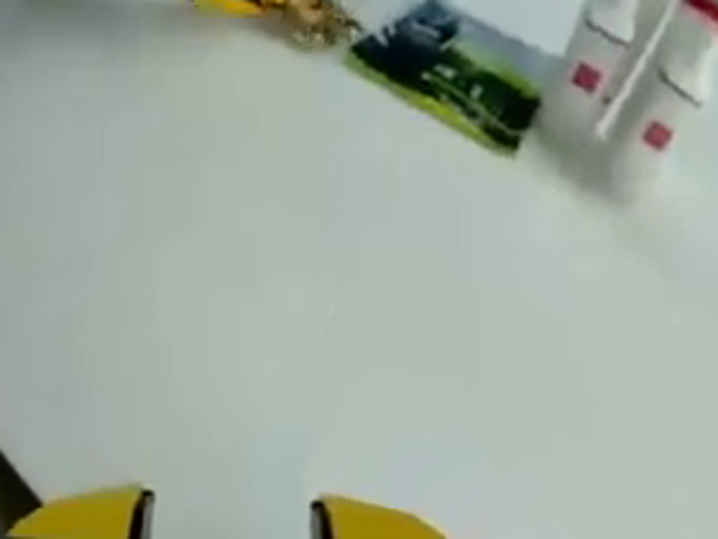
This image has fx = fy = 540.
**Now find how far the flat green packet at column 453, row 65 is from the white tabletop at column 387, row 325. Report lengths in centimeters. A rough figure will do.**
20 cm

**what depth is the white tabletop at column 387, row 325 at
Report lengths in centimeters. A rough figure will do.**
21 cm

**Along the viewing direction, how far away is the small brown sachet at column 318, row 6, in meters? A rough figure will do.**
0.32 m

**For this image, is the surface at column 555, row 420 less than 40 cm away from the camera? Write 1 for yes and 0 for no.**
1

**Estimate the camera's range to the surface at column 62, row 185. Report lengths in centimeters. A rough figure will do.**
20 cm

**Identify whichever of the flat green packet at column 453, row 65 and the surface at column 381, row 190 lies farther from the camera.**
The flat green packet at column 453, row 65

